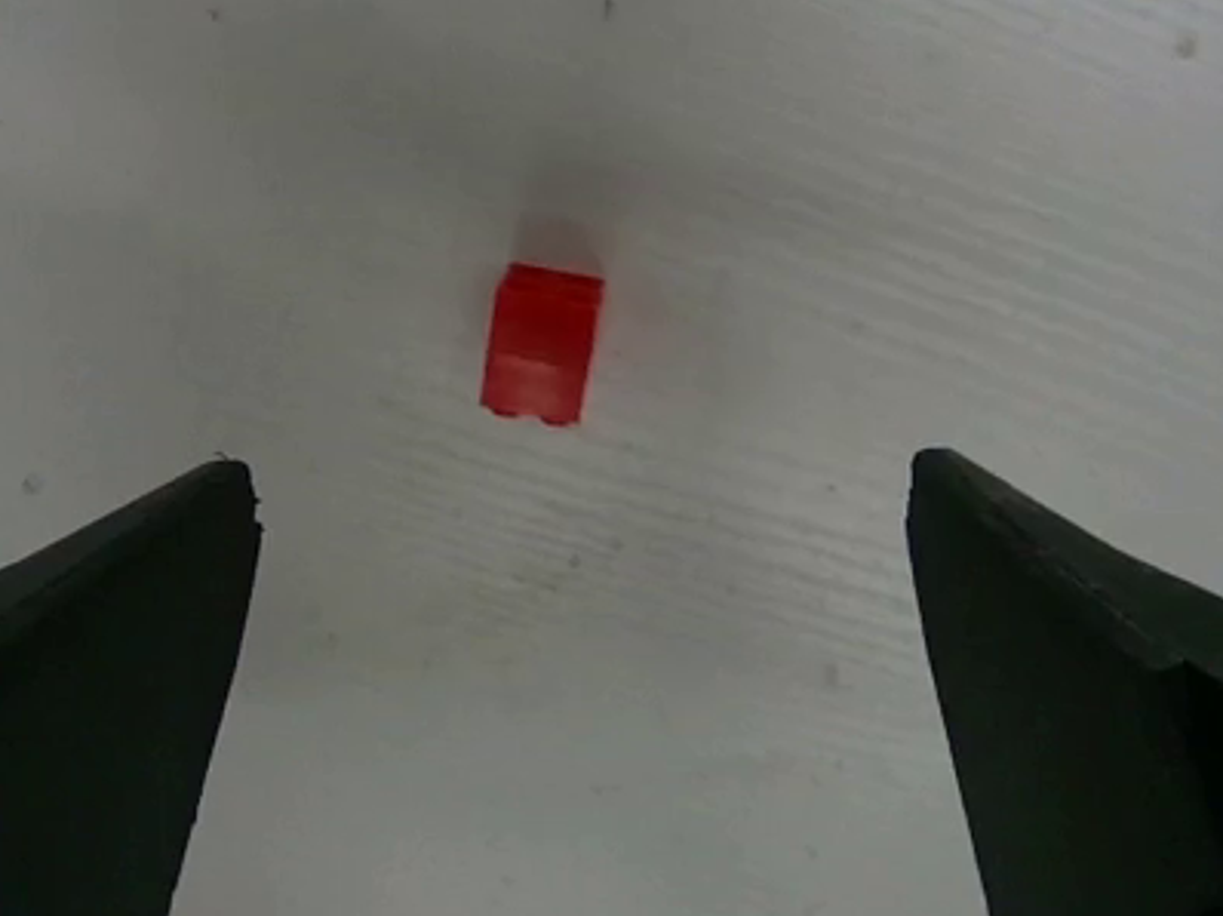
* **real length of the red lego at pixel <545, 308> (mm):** 23
